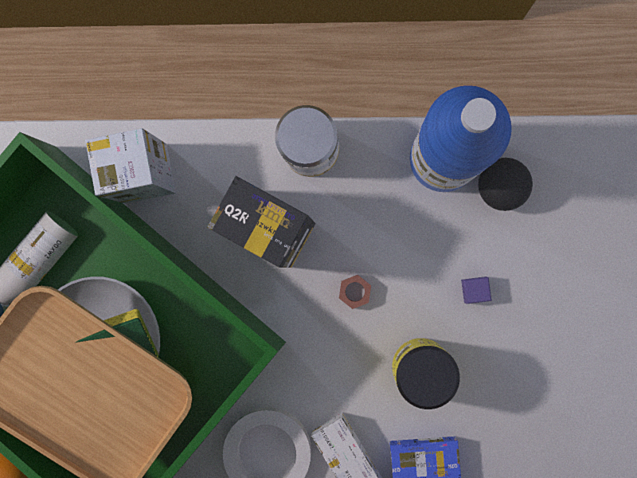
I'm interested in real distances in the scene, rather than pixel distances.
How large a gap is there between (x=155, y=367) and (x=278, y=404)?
0.175m

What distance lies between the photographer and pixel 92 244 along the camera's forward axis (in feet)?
3.560

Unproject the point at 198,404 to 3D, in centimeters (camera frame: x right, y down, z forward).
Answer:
(-15.6, 21.5, 107.2)

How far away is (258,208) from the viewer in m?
0.906

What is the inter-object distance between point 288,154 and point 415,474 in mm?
428

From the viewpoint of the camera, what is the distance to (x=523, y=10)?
1.779 metres

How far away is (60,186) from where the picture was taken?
108.9 cm

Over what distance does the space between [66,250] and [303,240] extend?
0.318 metres

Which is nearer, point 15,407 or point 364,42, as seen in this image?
point 15,407

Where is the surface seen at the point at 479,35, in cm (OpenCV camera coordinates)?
(36.1, -45.6, 184.8)

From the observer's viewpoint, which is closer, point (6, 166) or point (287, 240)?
point (287, 240)

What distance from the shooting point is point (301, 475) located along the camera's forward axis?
1042 millimetres

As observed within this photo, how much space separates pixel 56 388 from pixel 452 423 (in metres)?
0.492

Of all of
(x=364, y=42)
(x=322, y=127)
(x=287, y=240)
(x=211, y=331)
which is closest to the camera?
(x=287, y=240)

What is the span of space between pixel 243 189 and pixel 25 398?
1.169 ft

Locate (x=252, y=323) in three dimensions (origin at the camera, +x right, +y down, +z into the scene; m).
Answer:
(-0.080, 0.102, 1.004)

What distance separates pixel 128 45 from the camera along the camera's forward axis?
1883 millimetres

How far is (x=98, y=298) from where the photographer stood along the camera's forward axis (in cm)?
107.2

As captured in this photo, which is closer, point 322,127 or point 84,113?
point 322,127

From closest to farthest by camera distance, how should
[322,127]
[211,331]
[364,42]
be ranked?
[322,127] < [211,331] < [364,42]

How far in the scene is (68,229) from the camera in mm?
1055

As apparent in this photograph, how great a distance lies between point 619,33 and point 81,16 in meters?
1.191

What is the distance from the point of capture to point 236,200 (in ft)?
2.979
